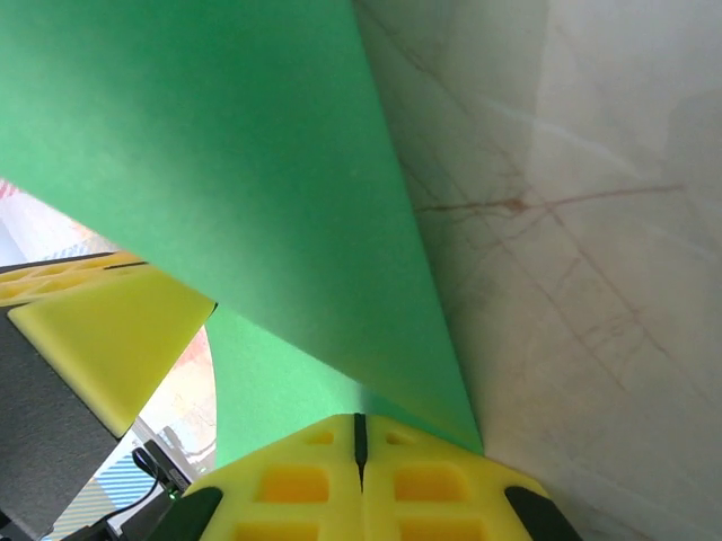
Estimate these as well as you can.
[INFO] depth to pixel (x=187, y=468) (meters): 0.443
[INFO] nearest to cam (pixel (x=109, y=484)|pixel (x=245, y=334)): pixel (x=245, y=334)
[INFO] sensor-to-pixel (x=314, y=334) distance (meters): 0.064
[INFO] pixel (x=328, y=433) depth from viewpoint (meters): 0.081
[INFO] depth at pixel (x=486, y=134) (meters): 0.045
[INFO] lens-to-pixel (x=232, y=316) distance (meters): 0.125
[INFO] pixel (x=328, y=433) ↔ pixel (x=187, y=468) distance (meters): 0.432
